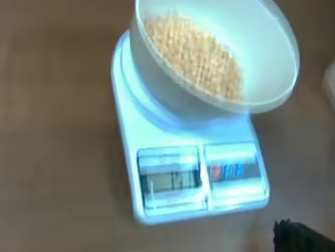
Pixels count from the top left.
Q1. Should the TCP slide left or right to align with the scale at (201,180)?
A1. Right

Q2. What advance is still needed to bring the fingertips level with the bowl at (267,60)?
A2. Roughly 0.264 m

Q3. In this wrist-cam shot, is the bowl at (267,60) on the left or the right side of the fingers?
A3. Right

